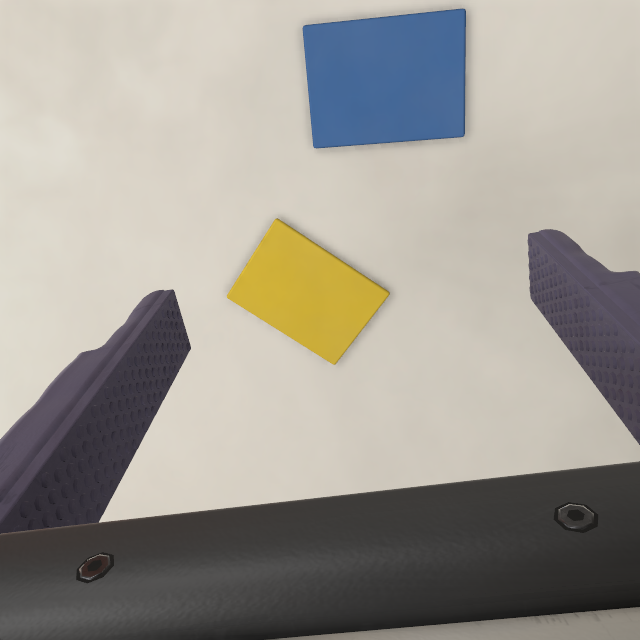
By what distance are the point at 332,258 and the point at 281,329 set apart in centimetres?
5.6

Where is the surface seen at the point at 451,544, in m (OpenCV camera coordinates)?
(0.015, 0.026, 0.068)

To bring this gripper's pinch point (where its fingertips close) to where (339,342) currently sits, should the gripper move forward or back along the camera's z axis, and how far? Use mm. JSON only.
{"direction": "forward", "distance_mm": 158}

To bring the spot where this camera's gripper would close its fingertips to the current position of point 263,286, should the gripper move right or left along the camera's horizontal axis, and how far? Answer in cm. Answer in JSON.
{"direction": "left", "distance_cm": 4.4}

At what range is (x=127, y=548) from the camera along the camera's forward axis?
77 millimetres

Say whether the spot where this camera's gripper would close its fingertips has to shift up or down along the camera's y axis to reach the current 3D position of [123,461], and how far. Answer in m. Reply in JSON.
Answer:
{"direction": "down", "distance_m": 0.046}

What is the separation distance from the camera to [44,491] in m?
0.119

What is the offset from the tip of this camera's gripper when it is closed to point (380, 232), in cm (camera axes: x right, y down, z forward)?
(2.4, -4.0, 13.0)

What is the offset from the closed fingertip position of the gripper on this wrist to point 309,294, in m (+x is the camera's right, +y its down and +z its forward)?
(-0.017, -0.006, 0.147)

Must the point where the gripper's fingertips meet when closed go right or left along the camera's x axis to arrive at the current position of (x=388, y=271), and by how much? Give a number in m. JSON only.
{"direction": "right", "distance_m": 0.029}

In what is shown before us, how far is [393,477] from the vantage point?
1.335ft

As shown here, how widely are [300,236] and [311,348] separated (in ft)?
0.236

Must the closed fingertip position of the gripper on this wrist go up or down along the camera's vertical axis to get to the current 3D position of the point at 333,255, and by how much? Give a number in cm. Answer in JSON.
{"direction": "up", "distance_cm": 2.8}

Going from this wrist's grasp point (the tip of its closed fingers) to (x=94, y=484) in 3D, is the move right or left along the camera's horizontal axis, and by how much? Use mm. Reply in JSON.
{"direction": "left", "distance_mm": 63}

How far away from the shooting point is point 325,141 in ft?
1.042

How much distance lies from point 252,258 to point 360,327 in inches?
3.02

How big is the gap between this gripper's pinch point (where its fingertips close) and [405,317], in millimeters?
155

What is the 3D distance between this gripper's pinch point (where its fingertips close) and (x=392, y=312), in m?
0.153

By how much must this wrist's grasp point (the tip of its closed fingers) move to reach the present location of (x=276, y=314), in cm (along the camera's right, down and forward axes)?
(-3.7, 0.6, 15.5)

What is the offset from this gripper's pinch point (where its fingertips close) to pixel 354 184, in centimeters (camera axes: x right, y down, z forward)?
(0.8, -6.6, 12.1)
